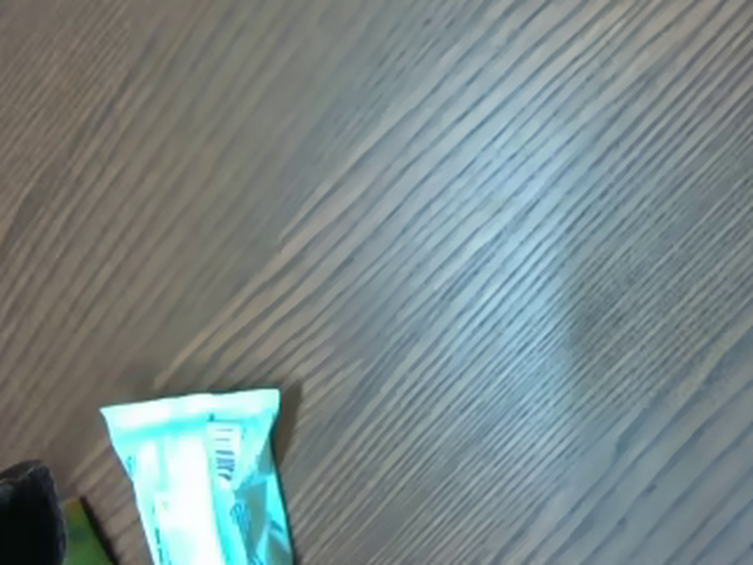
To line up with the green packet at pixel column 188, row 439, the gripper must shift left.
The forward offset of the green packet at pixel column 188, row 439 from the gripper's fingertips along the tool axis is 19.1 centimeters.
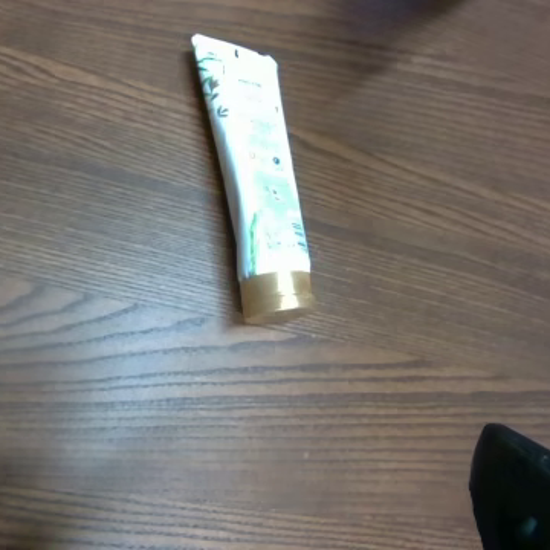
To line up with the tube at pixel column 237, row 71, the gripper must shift right.
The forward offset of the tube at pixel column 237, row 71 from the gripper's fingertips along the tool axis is 31.5 centimeters.
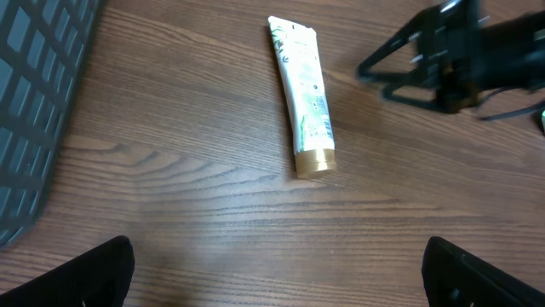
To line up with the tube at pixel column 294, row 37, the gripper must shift right.
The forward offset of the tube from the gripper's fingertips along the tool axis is 31.4 centimeters.
